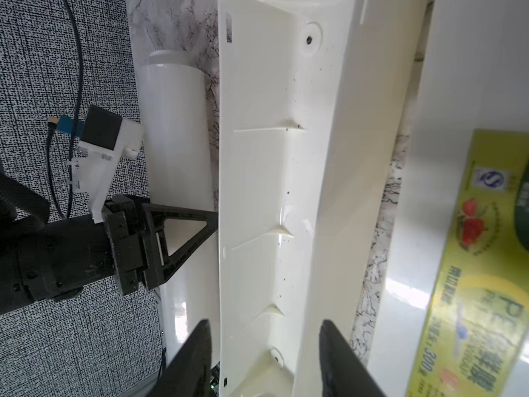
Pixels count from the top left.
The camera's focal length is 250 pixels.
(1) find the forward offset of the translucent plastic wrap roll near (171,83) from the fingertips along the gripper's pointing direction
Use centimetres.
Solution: Approx. 20.4 cm
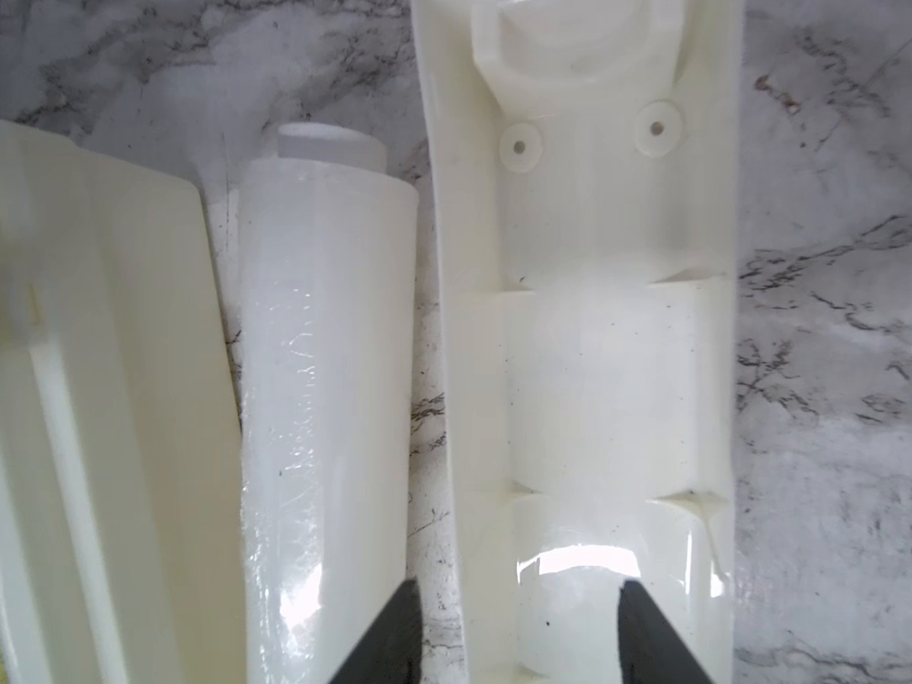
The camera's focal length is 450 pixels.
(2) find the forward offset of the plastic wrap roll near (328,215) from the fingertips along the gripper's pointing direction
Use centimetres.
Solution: Approx. 9.3 cm
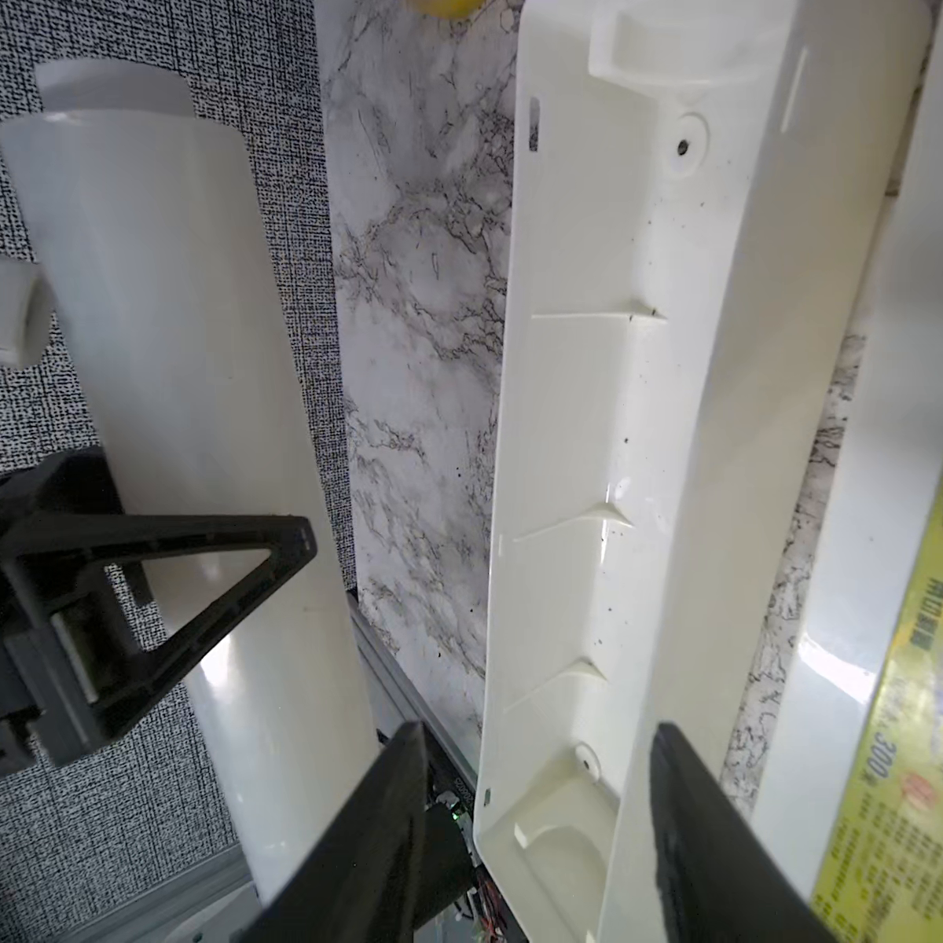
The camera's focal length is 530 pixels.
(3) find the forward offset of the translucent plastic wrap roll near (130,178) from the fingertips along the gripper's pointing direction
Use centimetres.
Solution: Approx. 11.2 cm
